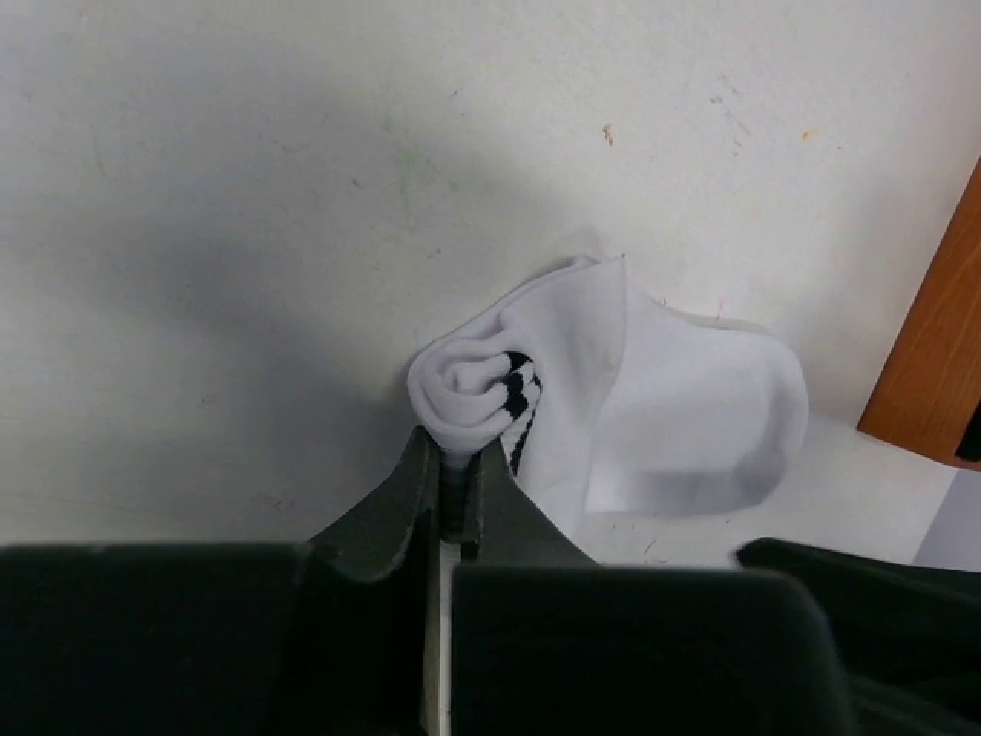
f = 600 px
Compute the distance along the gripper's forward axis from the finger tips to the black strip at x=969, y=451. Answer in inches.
4.1 in
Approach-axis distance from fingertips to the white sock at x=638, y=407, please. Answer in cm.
4.5 cm
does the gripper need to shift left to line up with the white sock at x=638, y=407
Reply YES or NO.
NO
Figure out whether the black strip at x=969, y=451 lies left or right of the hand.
Right
